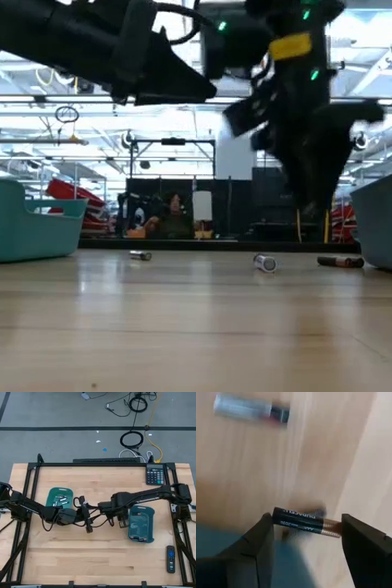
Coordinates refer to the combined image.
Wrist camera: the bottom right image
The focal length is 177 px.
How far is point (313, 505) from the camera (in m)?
0.167
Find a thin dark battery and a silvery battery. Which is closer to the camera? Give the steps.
Thin dark battery: at (300, 521), depth ≈ 9.3 cm
Silvery battery: at (251, 407), depth ≈ 11.9 cm
Depths: 9.3 < 11.9
Answer: thin dark battery
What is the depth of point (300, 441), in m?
0.139
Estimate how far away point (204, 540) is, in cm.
14.2
